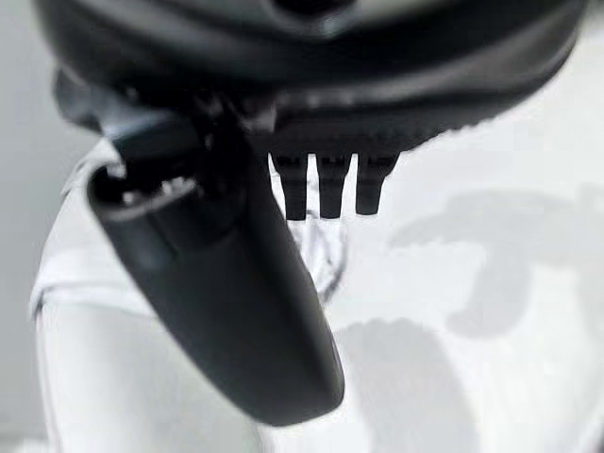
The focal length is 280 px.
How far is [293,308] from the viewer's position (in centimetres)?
7.8

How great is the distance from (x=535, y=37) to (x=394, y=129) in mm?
30

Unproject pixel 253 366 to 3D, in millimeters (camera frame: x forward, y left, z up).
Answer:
(84, 14, -38)

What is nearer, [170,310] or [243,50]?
[243,50]

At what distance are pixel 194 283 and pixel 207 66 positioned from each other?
4.4 cm

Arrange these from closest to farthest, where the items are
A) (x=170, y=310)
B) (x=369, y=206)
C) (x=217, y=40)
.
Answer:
(x=217, y=40) → (x=170, y=310) → (x=369, y=206)

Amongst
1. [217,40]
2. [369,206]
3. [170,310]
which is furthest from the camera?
[369,206]

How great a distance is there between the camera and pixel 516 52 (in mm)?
56

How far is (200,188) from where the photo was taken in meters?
0.055

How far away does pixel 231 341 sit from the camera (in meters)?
0.077

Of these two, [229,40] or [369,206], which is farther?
[369,206]

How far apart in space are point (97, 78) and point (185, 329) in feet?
0.186

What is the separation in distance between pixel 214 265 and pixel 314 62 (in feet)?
0.147

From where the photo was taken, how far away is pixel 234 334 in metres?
0.076

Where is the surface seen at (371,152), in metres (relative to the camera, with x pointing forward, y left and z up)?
(0.077, -0.019, 0.023)

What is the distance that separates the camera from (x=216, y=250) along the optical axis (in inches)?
2.41

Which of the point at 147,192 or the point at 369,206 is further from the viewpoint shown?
the point at 369,206

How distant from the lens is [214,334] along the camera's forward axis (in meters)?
0.074

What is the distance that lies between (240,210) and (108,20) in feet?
0.122

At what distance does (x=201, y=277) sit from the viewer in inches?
2.52

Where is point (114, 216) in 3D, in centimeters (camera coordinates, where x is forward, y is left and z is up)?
(5.3, 3.5, 0.4)

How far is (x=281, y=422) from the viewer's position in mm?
105
